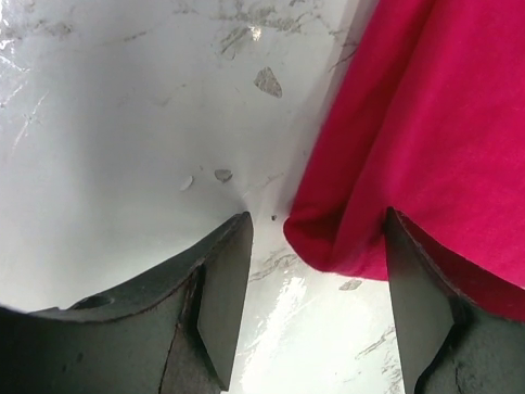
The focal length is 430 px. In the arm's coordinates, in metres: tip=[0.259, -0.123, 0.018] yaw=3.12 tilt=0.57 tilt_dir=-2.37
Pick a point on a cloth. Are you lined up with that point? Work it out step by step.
Cloth: at (495, 112)
Going straight down, the gripper lands at: (312, 218)
Gap right in the picture ~ 0.064 m
Gap up in the picture ~ 0.034 m
Picture right, in the arm's axes = (cos(yaw), sin(yaw)) = (cos(3.12), sin(3.12)) = (-1.000, 0.022)
Picture up, in the arm's axes = (-sin(yaw), cos(yaw)) = (-0.022, -1.000)
Move = gap right * picture right + gap up * picture up = 0.064 * (-1.000, 0.022) + 0.034 * (-0.022, -1.000) = (-0.065, -0.033) m
Target = tip + move = (0.259, -0.123) + (-0.065, -0.033) = (0.194, -0.156) m
Distance to move = sqrt((-0.065)**2 + (-0.033)**2) = 0.073 m
Lined up (within 0.02 m)? 0.073 >= 0.02, so no
